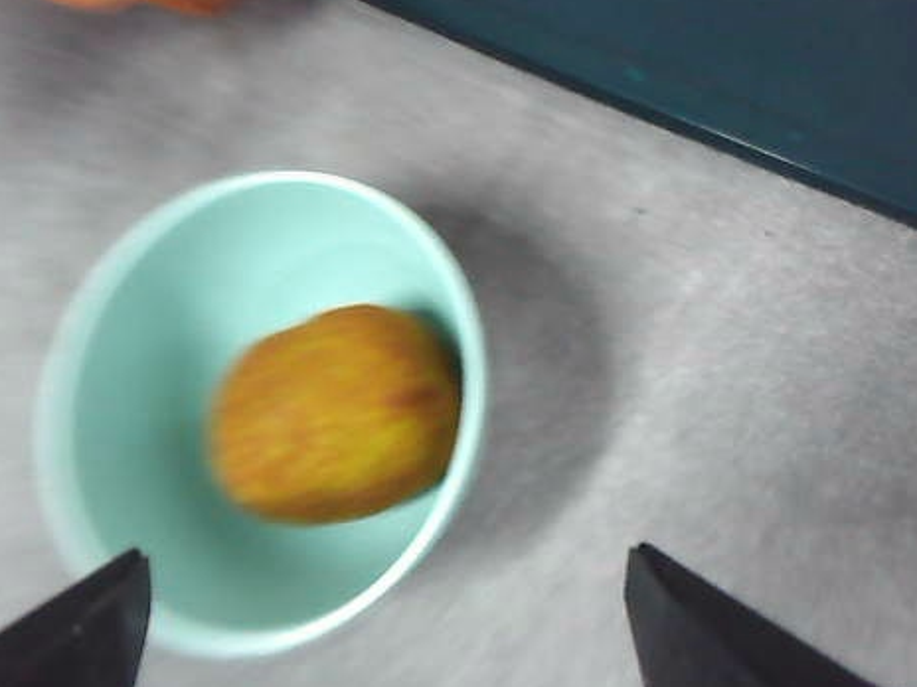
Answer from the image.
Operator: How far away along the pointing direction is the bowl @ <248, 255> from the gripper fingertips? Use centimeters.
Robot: Still 14.8 centimeters.
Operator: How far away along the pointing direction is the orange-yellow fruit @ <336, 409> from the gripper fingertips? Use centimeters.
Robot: Still 10.0 centimeters.
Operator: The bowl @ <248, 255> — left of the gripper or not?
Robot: yes
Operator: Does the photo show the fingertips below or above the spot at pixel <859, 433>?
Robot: In the photo, the fingertips are below the spot at pixel <859, 433>.
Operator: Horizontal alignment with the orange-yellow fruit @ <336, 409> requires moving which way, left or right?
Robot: Left, that's it.
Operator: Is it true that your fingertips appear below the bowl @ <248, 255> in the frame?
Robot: Yes.
